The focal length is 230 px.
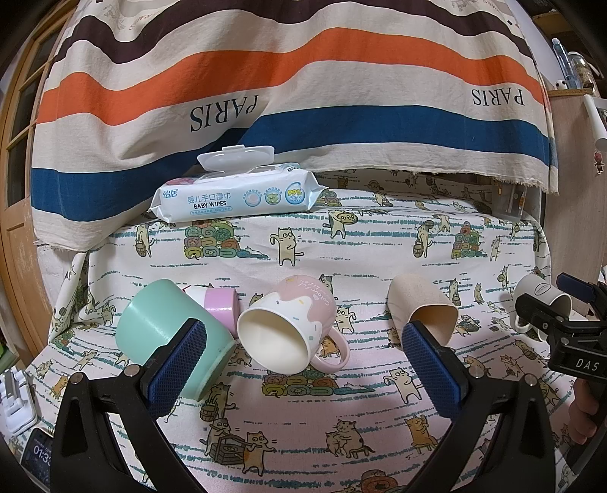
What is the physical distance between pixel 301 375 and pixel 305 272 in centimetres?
13.6

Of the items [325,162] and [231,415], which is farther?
[325,162]

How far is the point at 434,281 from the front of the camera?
338 millimetres

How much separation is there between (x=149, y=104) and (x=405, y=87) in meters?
0.368

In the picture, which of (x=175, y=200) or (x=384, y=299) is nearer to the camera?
(x=175, y=200)

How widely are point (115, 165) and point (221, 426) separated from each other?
0.303 m

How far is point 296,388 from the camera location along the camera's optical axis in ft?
0.674

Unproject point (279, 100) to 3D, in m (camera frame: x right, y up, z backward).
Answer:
(-0.034, 0.230, -0.297)

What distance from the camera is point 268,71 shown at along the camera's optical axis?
0.284 metres

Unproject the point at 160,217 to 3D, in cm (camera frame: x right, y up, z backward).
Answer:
(-18.4, 4.7, -25.9)

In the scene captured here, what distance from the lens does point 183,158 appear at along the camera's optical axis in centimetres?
27.6

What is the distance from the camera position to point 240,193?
0.257 m

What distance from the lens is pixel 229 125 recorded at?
303mm

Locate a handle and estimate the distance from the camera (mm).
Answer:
(342, 351), 253 mm

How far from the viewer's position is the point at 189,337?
0.294 feet

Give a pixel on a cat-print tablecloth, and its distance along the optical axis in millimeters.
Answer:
(303,435), 150 millimeters

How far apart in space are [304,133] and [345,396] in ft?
1.139

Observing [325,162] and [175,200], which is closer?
[175,200]

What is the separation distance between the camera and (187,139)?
25.6 cm
